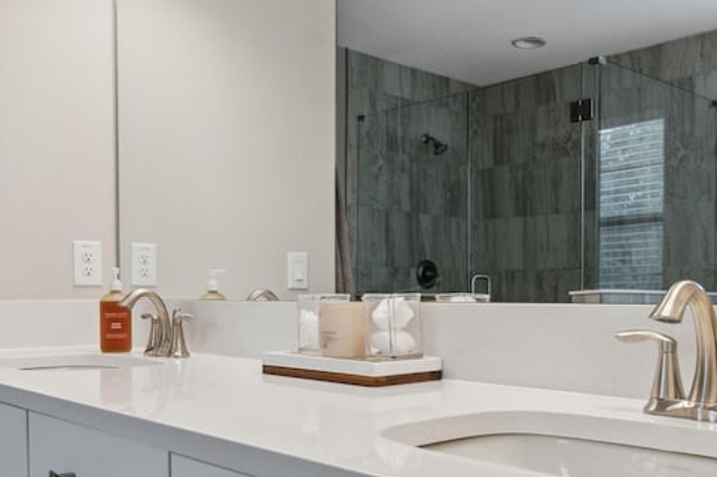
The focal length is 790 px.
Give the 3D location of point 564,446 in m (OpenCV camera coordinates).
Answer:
(0.26, 0.26, 0.97)

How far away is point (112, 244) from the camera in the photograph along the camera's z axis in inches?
83.4

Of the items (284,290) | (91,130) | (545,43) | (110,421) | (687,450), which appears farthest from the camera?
(91,130)

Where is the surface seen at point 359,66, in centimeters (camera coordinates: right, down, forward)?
(0, -34, 156)

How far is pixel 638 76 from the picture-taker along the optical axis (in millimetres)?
1081

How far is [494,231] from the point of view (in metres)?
1.23

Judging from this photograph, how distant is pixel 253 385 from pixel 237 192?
0.81 m

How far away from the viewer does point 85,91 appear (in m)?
2.11

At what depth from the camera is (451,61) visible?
4.33 ft

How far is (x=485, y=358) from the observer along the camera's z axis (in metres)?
1.27

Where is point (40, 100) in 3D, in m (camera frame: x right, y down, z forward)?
(-0.79, -0.35, 2.03)

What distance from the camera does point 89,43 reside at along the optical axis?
213cm

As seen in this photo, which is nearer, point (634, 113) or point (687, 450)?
point (687, 450)

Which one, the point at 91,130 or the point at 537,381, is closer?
the point at 537,381

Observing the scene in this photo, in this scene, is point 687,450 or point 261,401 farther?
point 261,401

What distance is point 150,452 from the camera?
94cm

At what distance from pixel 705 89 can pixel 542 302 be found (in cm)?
38

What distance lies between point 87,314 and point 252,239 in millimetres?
496

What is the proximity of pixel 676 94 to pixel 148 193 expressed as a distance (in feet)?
4.83

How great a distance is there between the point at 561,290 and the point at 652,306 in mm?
143

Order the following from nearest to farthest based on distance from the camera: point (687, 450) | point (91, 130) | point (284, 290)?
1. point (687, 450)
2. point (284, 290)
3. point (91, 130)

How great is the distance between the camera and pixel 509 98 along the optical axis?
48.2 inches

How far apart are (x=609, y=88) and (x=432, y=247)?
0.40m
